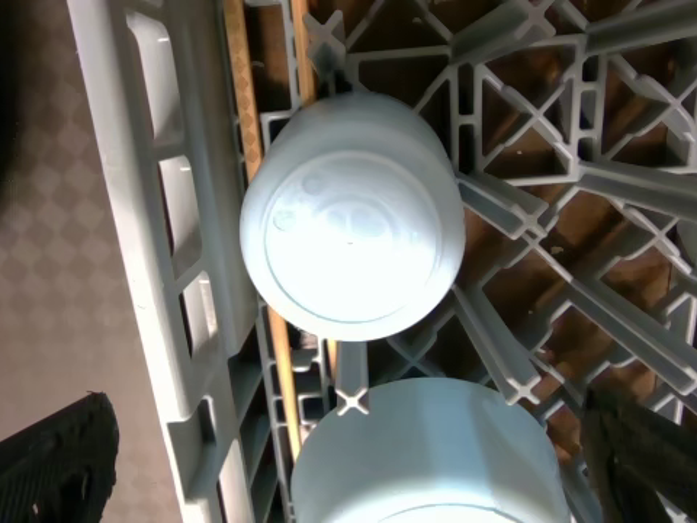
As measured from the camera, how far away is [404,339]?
0.231m

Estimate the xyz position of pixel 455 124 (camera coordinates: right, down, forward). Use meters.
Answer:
(0.045, -0.058, 0.198)

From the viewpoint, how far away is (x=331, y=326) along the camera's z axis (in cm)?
12.5

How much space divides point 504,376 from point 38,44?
0.773 ft

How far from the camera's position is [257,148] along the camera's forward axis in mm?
200

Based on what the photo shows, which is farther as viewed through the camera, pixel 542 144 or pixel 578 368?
pixel 578 368

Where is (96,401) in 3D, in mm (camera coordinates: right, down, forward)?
(-50, 28, 91)

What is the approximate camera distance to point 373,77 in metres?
0.202

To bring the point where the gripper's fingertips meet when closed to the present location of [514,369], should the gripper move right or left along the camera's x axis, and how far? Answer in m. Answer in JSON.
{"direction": "right", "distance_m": 0.057}

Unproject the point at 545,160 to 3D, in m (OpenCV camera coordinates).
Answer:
(0.088, -0.045, 0.211)

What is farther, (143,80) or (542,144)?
(542,144)

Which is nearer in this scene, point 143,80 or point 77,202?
point 143,80

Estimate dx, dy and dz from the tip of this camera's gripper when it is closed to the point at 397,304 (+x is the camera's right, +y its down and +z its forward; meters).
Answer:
(0.015, -0.023, 0.028)

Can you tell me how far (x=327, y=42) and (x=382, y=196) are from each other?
9.7 cm

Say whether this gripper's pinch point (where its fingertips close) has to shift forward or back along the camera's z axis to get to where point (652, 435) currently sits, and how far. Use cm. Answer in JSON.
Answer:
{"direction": "back", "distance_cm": 2.1}

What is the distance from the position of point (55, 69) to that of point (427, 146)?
7.21 inches

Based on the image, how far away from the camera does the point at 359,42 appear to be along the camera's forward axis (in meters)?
0.198

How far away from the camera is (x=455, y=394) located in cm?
19.2

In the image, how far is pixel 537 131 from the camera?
0.660 ft

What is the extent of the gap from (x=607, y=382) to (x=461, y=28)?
7.55 inches

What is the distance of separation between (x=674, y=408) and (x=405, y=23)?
22.8 centimetres

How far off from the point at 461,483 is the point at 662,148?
0.553 ft

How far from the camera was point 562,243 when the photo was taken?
23.1 cm

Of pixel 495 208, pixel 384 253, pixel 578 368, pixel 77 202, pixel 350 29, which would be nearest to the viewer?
pixel 384 253

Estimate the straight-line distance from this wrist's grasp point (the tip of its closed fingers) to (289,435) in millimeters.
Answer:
168

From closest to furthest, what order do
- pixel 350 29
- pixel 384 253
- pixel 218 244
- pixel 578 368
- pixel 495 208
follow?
pixel 384 253
pixel 495 208
pixel 218 244
pixel 350 29
pixel 578 368

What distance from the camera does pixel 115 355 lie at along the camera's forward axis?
0.246m
